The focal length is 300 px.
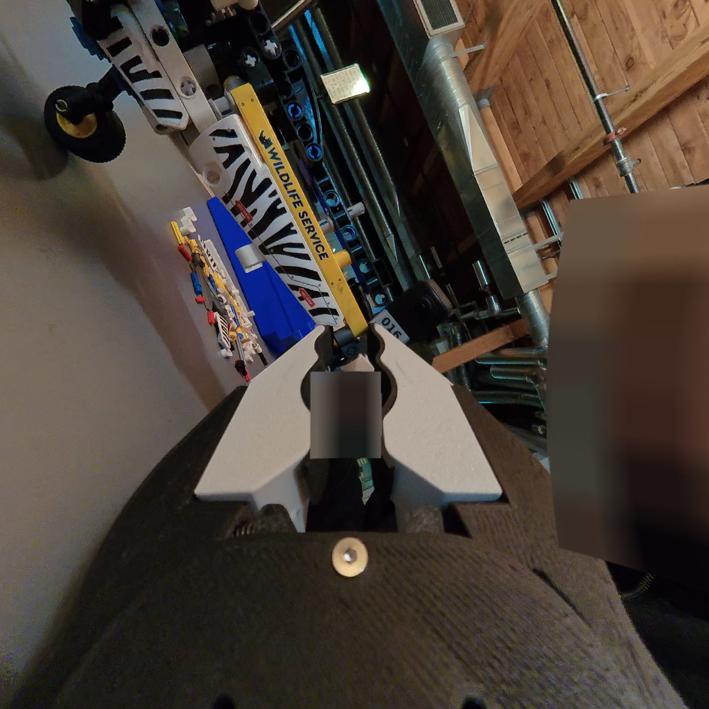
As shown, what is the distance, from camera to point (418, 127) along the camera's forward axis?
4.030 meters

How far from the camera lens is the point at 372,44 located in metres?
4.099

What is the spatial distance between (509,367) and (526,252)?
117.0cm

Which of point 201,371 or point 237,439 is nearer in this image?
point 237,439

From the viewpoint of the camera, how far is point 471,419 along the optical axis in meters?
0.082

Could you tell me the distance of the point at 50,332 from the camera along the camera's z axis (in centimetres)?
9.6

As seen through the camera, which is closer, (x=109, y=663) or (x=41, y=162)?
(x=109, y=663)

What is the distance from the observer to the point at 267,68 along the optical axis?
0.120m

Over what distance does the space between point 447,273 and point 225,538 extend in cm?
502.8

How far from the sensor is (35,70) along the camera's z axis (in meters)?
0.154

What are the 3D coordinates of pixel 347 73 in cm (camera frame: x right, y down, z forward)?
(-5.5, -216.1, 228.9)

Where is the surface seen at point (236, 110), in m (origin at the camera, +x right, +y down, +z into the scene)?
(-0.048, -0.099, 0.120)

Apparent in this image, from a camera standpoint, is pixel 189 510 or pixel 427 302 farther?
pixel 427 302

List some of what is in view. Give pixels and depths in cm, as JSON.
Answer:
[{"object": "yellow beam", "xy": [303, 215], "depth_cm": 12.8}]

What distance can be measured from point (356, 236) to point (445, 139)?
3.323 m

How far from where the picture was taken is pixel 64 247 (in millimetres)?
118

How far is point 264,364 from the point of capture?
15.70 inches

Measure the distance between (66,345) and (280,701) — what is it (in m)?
0.116
